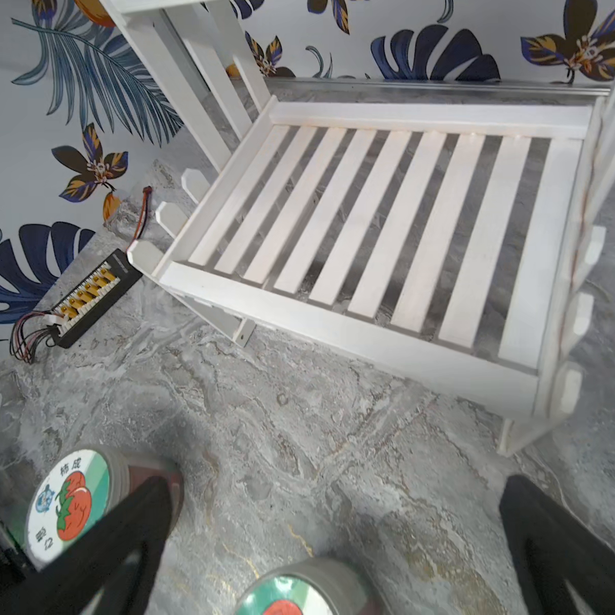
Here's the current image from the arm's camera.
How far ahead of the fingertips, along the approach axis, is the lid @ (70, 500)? approx. 118 mm
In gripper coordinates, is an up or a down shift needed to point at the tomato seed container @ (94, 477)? down
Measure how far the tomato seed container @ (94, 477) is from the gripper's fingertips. approx. 288 mm
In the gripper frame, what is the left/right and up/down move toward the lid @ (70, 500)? left 220 mm / down 173 mm
